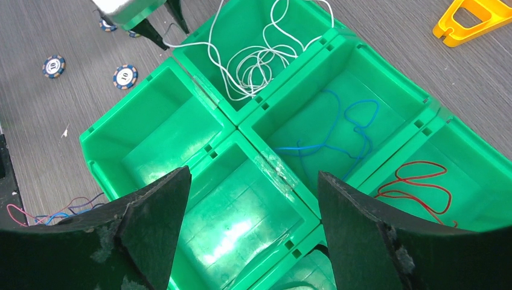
Is a small rightward camera yaw a good way to centre the small round chip at (125, 75)?
no
Would nudging the small round chip at (125, 75) a little to the left in the camera's view make the gap between the small round chip at (125, 75) and the gripper larger or smaller?
larger
